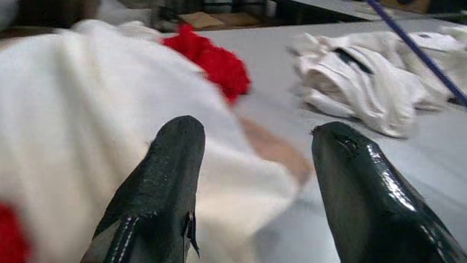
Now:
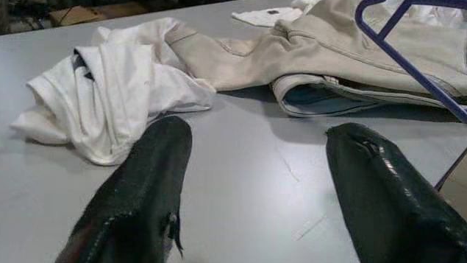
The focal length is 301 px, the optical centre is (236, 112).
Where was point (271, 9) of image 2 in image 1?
[421, 33]
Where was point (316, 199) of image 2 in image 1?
out of view
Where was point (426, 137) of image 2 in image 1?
out of view
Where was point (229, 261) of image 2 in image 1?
out of view
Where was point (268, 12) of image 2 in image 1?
[419, 35]
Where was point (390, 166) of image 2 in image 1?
on the gripper
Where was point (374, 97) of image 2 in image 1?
out of view
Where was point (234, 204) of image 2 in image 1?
out of view
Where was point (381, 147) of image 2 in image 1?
on the gripper
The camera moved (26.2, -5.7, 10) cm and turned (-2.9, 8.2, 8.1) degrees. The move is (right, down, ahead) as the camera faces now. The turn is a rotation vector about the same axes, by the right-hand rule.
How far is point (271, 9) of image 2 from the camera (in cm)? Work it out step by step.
In image 1: (421, 33)
Lens distortion: small
With the camera's turn undone = (421, 33) rotated by (2.9, -8.2, -8.1) degrees = (356, 2)
Disparity in x = 356 - 271 = 85 px
Pixels from centre = 356 - 236 = 120 px
Depth = (focal length × move right - pixels from centre × move ahead) / disparity = (301 × 26.2 - 120 × 10) / 85 = (7886.2 - 1200) / 85 = 6686.2 / 85 = 78.7 cm
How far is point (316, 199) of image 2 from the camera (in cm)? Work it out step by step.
In image 1: out of view, so can't triangulate
Depth by eye ≈ 23.8 cm
